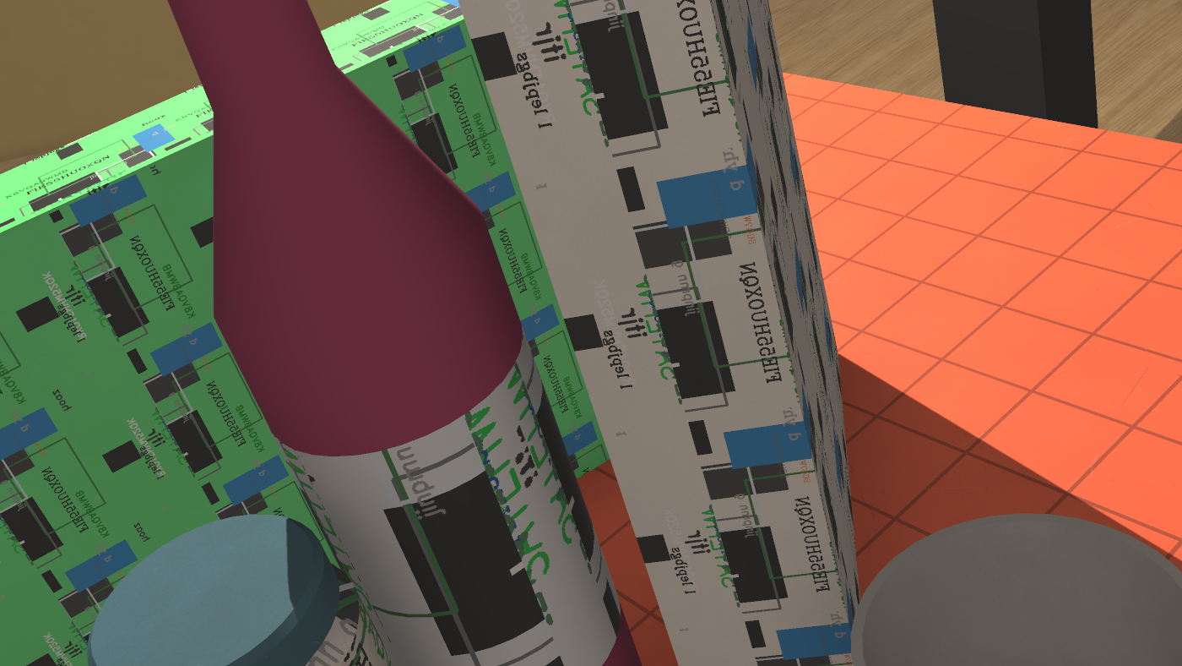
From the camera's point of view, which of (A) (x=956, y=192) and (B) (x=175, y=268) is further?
(A) (x=956, y=192)

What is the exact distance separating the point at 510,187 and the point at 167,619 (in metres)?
0.213

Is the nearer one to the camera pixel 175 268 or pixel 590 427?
pixel 175 268

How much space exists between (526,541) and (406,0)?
22.0 centimetres

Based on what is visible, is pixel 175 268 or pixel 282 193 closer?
pixel 282 193

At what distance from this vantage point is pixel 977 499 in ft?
1.573

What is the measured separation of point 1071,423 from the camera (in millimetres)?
499

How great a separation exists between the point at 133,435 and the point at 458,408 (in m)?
0.158

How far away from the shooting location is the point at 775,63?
470 mm

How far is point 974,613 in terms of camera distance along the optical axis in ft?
1.231

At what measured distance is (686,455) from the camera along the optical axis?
0.356 m

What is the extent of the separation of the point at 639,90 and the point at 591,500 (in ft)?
0.887

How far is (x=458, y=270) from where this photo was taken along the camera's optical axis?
33.0 cm

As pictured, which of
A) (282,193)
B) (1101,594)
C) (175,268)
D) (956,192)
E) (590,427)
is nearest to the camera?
(282,193)

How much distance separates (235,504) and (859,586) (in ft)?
0.734

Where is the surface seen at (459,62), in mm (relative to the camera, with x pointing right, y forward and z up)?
(-45, 453, 93)

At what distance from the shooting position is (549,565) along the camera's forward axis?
37.8 centimetres

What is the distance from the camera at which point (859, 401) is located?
54.3 cm

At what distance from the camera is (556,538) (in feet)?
1.244

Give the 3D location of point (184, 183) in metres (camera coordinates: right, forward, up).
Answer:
(-0.130, 0.420, 0.048)

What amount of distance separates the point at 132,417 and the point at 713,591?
20.4 centimetres

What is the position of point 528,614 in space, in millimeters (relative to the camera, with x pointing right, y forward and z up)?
(-18, 378, -81)

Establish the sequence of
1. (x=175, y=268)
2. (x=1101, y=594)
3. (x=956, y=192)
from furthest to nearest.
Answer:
(x=956, y=192) → (x=175, y=268) → (x=1101, y=594)
